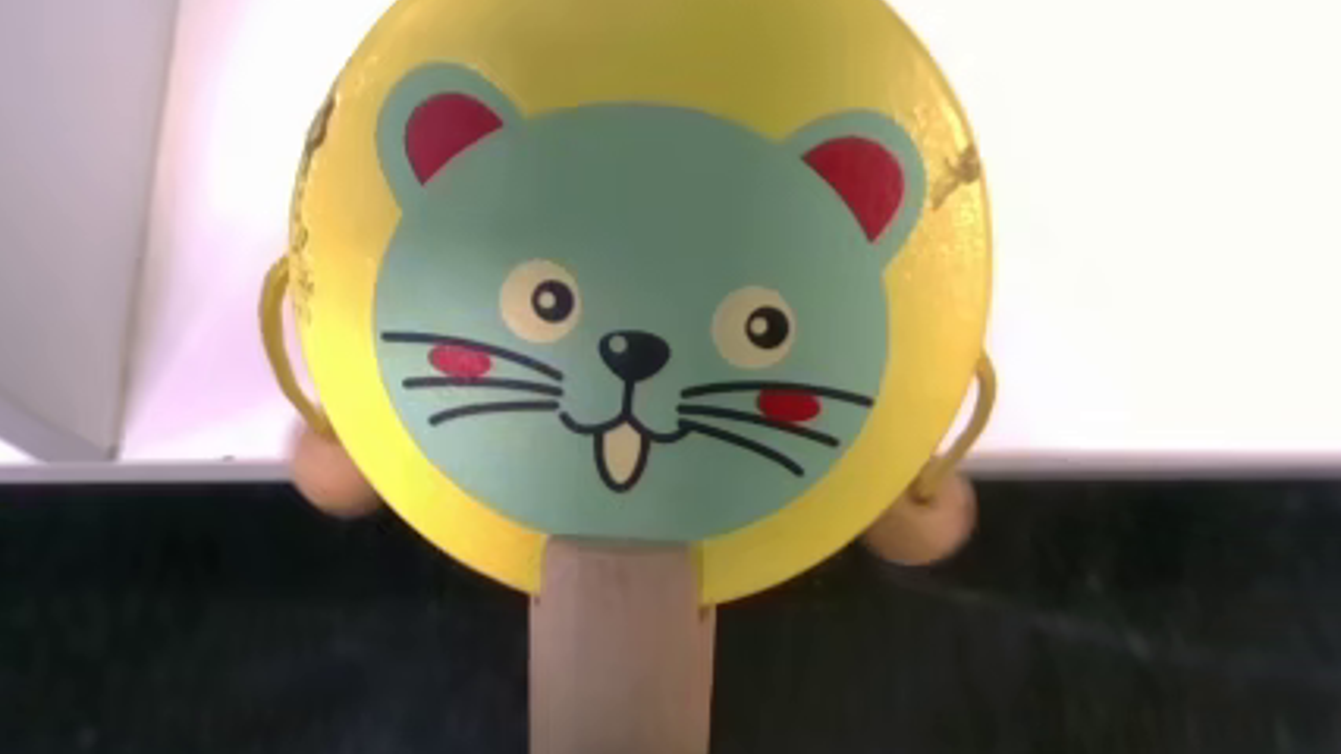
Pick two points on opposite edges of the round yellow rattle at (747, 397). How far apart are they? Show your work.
Physical size ≈ 4.7 cm
Opposite edges: (434, 542), (988, 287)
Apparent size = √((988 - 434)² + (542 - 287)²) = 610 px
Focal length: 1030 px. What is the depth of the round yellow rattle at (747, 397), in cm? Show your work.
Depth = focal length · physical size / apparent size = 1030 · 4.7 / 610 = 7.9 cm
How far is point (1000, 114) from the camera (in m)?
0.212
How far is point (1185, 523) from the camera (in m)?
0.283
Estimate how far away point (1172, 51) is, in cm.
21.8
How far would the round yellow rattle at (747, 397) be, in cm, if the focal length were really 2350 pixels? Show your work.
Depth = focal length · physical size / apparent size = 2350 · 4.7 / 610 = 18.1 cm
